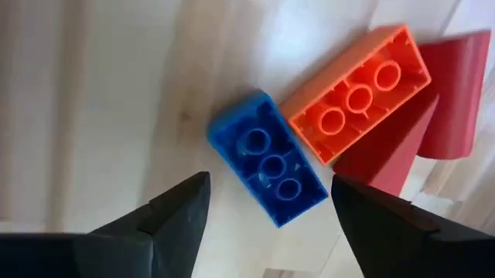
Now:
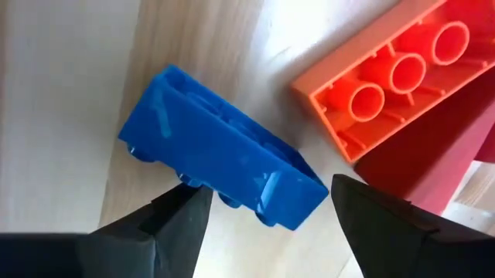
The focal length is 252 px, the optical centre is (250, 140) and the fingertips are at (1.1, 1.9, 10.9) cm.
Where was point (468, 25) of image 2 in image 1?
[398, 63]
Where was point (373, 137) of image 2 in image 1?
[341, 145]
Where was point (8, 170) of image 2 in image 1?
[73, 170]
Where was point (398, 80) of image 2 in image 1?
[354, 104]
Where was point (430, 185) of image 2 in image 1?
[386, 176]
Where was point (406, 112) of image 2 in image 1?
[363, 125]
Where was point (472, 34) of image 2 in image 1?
[404, 68]
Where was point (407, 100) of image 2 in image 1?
[364, 115]
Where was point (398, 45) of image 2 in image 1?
[352, 78]
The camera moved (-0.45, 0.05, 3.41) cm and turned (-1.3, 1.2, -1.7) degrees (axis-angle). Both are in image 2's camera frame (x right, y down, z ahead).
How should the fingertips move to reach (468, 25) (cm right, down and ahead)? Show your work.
Same point in image 1: (398, 63)
Lens distortion: small
Corrected for the turn = (398, 63) rotated by (1.3, -1.2, 1.7) degrees = (394, 62)
Shift in x = 394 - 468 = -74 px
Pixels from centre = 394 - 250 = 144 px
Depth = (focal length × move right - pixels from centre × move ahead) / shift = (252 × (-0.45) - 144 × 3.41) / (-74) = (-113.4 - 491.04) / (-74) = -604.44 / (-74) = 8.2 cm
Right of the camera = (x - centre x) × depth / focal length = (468 - 250) × 8.2 / 252 = 7.1 cm
Down from the camera = (y - centre y) × depth / focal length = (25 - 140) × 8.2 / 252 = -3.7 cm
Offset = (right, down, depth) - fingertips = (7.1, -3.7, 8.2) - (1.1, 1.9, 10.9) = (6.0, -5.6, -2.7) cm
Between the fingers? no
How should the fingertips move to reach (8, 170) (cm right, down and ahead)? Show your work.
Same point in image 1: (73, 170)
Lens distortion: small
Corrected for the turn = (73, 170) rotated by (1.3, -1.2, 1.7) degrees = (65, 159)
Shift in x = 65 - 8 = 57 px
Pixels from centre = 65 - 250 = -185 px
Depth = (focal length × move right - pixels from centre × move ahead) / shift = (252 × (-0.45) - (-185) × 3.41) / 57 = (-113.4 - (-630.85)) / 57 = 517.45 / 57 = 9.1 cm
Right of the camera ≈ -8.9 cm
Down from the camera ≈ 1.1 cm
Offset = (right, down, depth) - fingertips = (-8.9, 1.1, 9.1) - (1.1, 1.9, 10.9) = (-10.0, -0.8, -1.8) cm
Between the fingers? no
